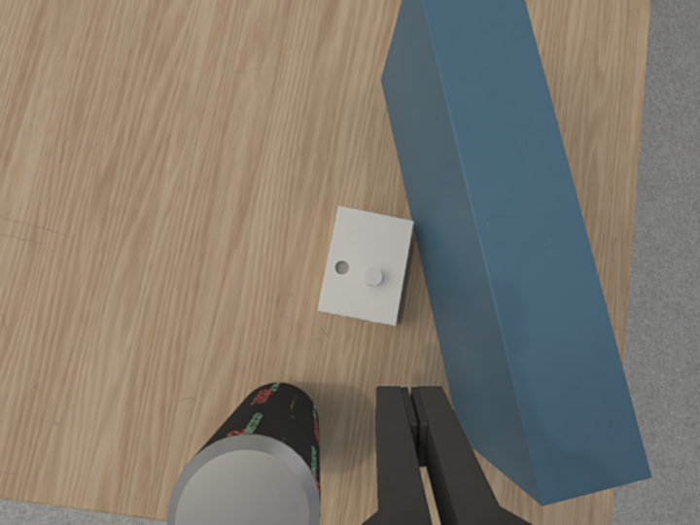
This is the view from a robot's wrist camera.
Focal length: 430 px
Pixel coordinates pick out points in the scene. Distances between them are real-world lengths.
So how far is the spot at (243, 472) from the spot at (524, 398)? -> 12 cm
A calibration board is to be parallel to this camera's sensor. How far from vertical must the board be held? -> 82 deg
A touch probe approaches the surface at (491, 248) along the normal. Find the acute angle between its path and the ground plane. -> 90 deg
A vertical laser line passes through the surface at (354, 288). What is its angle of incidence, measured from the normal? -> 0 deg
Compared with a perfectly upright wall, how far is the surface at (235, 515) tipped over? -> 90 deg
